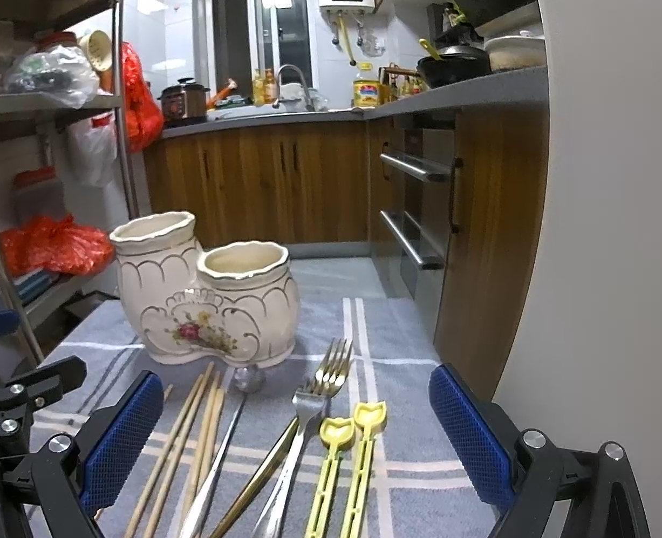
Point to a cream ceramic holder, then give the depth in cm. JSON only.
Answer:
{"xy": [211, 295], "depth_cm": 26.0}

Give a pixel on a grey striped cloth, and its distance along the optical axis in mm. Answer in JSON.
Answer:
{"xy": [411, 511], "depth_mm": 160}

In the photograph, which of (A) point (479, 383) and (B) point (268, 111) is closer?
(A) point (479, 383)

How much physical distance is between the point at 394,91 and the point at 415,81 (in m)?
0.168

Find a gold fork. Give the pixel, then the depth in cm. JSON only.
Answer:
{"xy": [268, 457], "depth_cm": 19.5}

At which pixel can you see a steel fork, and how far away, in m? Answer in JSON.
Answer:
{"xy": [292, 468], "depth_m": 0.190}

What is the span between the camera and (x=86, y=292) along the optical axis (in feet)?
3.154

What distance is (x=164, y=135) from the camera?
1.480 m

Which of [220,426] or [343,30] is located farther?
[343,30]

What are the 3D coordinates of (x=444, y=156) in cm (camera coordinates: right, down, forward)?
(24.8, -24.0, 65.9)

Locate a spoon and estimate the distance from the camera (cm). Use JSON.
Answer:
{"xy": [219, 457], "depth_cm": 19.5}

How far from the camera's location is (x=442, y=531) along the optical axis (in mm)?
143

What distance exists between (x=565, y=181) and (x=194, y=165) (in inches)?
67.39

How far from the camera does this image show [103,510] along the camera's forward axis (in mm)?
136

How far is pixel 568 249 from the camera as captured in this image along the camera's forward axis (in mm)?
186

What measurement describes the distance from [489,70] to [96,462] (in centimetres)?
121.0

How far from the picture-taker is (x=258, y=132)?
5.043 ft

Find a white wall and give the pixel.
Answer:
(621, 246)

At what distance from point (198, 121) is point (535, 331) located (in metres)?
1.884

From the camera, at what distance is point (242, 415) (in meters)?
0.238

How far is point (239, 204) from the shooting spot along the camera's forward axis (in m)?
1.683

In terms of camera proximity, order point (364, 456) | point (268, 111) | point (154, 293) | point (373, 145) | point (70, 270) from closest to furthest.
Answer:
point (364, 456) → point (154, 293) → point (70, 270) → point (373, 145) → point (268, 111)

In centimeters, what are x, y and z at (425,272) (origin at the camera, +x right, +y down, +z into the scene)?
(25.1, 0.7, 85.3)
